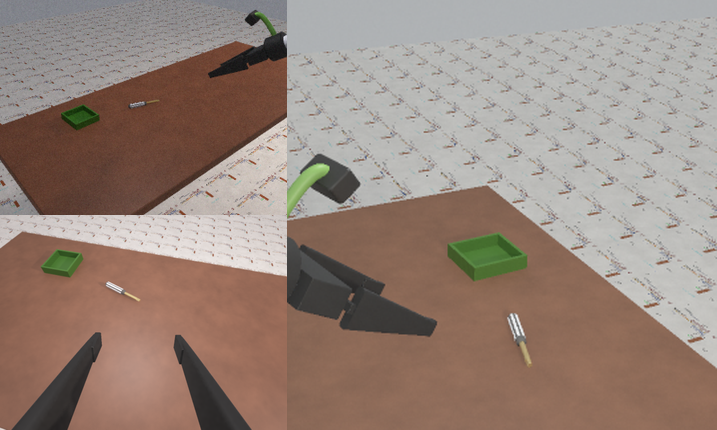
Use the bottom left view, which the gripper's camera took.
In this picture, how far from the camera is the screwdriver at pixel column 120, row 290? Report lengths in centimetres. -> Around 45.4 cm.
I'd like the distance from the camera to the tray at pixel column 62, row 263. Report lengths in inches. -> Around 21.0 in.
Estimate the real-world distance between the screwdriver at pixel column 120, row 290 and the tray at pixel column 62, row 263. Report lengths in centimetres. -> Around 25.0 cm.
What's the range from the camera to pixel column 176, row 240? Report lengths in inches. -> Around 83.0 in.
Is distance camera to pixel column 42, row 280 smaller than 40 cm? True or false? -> False.
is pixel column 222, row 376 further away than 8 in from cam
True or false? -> True.
